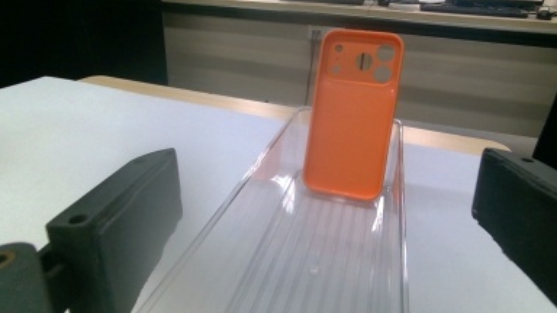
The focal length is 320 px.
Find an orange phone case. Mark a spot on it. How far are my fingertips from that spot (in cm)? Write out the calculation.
Where the fingertips would meet: at (323, 156), depth ≈ 11.2 cm
Orange phone case: at (351, 113), depth ≈ 29.6 cm
Forward = object depth − fingertip depth = 29.6 − 11.2 = 18.4 cm
Right of the fingertips ≈ 4.1 cm
Down from the fingertips ≈ -3.0 cm
Distance = √(forward² + right² + down²) = √(18.4² + 4.1² + (-3.0)²) = 19.1 cm
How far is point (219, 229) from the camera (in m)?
0.259
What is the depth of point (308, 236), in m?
0.255
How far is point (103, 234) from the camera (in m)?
0.059
